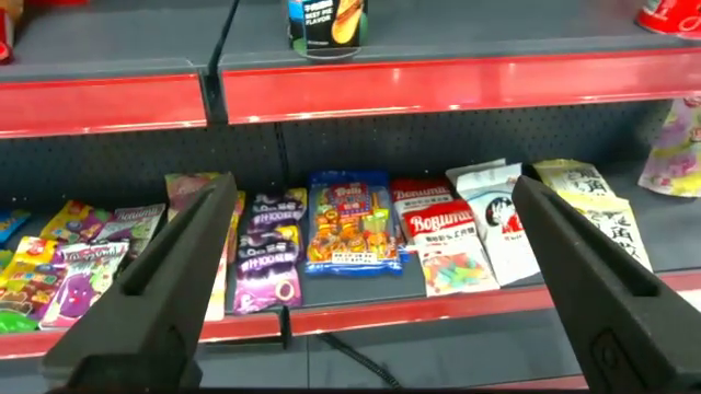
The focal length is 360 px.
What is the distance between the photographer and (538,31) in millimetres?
313

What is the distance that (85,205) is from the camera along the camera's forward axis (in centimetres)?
72.9

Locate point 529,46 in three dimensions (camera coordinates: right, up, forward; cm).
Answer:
(14.4, 12.6, 28.9)

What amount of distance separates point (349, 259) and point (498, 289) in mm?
253

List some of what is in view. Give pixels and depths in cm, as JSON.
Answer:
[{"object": "packets", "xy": [341, 223], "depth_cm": 65.5}]

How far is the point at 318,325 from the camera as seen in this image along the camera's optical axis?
59.3cm

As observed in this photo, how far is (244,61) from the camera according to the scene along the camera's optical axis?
0.920 feet

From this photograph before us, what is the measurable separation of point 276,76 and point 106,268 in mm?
524

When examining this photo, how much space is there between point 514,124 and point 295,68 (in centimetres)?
57.8

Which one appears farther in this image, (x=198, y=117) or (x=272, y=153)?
(x=272, y=153)

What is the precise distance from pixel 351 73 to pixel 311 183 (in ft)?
1.481

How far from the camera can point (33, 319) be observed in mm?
575

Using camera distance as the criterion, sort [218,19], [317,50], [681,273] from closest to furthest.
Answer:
[317,50] → [218,19] → [681,273]

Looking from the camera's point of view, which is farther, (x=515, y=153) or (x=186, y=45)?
(x=515, y=153)

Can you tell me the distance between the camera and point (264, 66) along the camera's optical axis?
0.278 m

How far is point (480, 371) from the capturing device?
892 millimetres

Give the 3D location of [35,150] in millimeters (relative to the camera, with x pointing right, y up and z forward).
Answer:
(-582, 99, 673)

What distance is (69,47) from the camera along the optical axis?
312 millimetres
